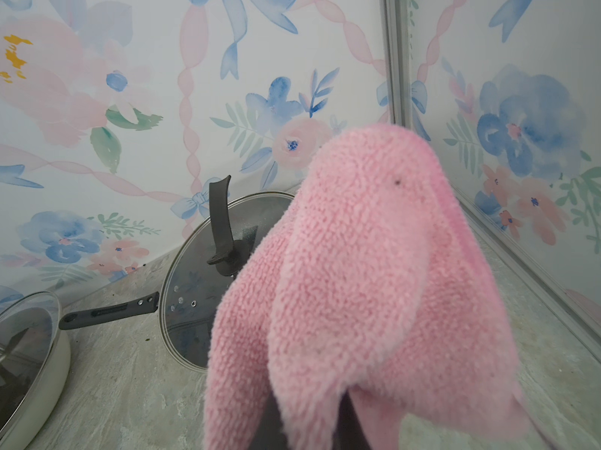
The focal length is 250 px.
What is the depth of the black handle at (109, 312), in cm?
42.2
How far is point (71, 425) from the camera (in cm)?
46.4
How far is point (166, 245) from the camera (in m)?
0.663
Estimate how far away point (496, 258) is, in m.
0.401
